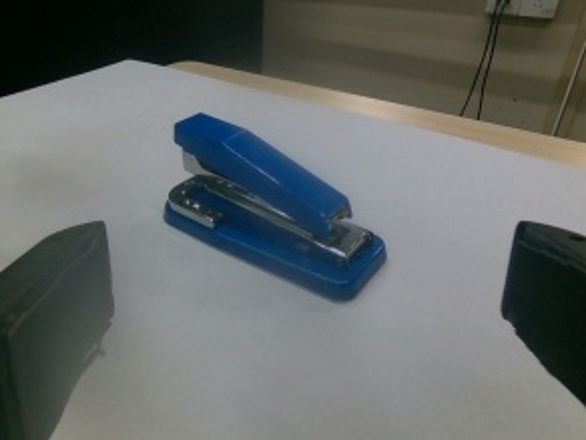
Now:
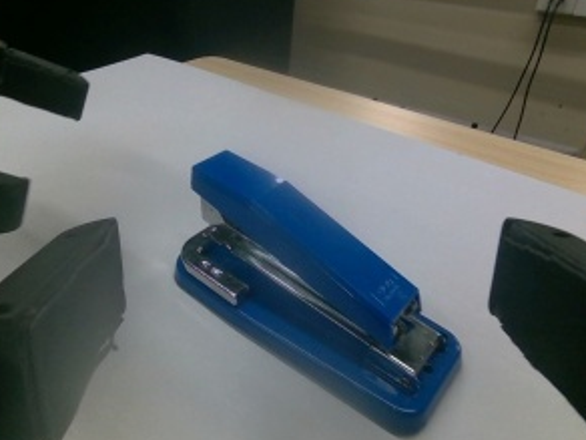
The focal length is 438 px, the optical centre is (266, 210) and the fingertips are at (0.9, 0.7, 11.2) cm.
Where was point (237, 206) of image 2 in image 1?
[210, 150]
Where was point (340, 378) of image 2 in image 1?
[293, 268]
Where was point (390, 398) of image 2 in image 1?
[328, 275]
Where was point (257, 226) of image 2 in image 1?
[226, 162]
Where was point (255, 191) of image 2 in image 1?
[224, 137]
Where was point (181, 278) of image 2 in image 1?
[169, 216]
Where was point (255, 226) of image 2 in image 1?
[224, 163]
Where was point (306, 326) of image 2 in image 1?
[267, 236]
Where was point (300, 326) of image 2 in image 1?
[263, 238]
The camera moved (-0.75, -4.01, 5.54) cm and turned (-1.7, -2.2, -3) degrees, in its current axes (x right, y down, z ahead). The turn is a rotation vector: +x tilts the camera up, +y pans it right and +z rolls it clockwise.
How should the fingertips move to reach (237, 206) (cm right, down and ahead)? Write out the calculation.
Match in image 1: (210, 150)
Lens distortion: small
Without the rotation = (210, 150) rotated by (1.7, 2.2, 3) degrees = (230, 135)
Disparity in y = 135 - 206 = -71 px
Pixels from centre = 135 - 210 = -75 px
Depth = (focal length * move down - pixels from centre * move ahead) / disparity = (438 * (-4.01) - (-75) * 5.54) / (-71) = (-1756.38 - (-415.5)) / (-71) = -1340.88 / (-71) = 18.9 cm
Right of the camera = (x - centre x) * depth / focal length = (237 - 266) * 18.9 / 438 = -1.3 cm
Down from the camera = (y - centre y) * depth / focal length = (206 - 210) * 18.9 / 438 = -0.2 cm
Offset = (right, down, depth) - fingertips = (-1.3, -0.2, 18.9) - (0.9, 0.7, 11.2) = (-2.2, -0.9, 7.7) cm
Would the fingertips close on that exact spot? no
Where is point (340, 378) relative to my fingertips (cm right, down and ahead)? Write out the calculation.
Match in image 1: (293, 268)
Lens distortion: small
Without the rotation = (293, 268) rotated by (1.7, 2.2, 3) degrees = (307, 257)
Disparity in y = 257 - 378 = -121 px
Pixels from centre = 257 - 210 = 47 px
Depth = (focal length * move down - pixels from centre * move ahead) / disparity = (438 * (-4.01) - 47 * 5.54) / (-121) = (-1756.38 - 260.38) / (-121) = -2016.76 / (-121) = 16.7 cm
Right of the camera = (x - centre x) * depth / focal length = (340 - 266) * 16.7 / 438 = 2.8 cm
Down from the camera = (y - centre y) * depth / focal length = (378 - 210) * 16.7 / 438 = 6.4 cm
Offset = (right, down, depth) - fingertips = (2.8, 6.4, 16.7) - (0.9, 0.7, 11.2) = (1.9, 5.7, 5.5) cm
Would the fingertips close on that exact spot? no
